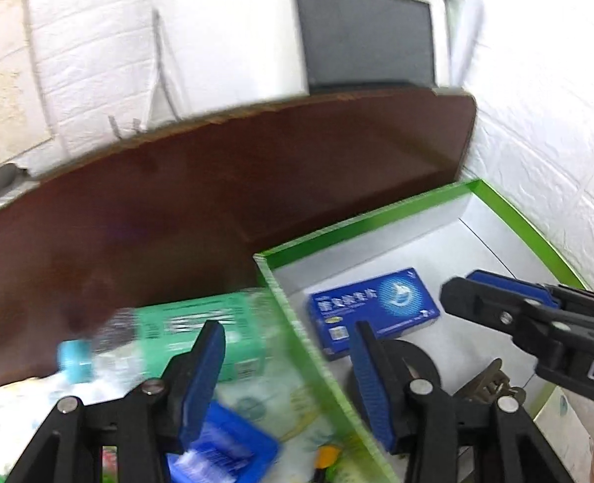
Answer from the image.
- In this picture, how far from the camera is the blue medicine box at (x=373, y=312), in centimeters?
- 23.3 cm
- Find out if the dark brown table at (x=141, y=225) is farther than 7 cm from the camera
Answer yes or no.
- Yes
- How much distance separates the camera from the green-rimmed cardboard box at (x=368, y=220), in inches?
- 9.5 in
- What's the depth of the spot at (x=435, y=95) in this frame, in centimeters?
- 20.1 cm
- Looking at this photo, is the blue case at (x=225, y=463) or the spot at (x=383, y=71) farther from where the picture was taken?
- The spot at (x=383, y=71)
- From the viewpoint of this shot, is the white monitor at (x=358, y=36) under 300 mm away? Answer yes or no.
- Yes
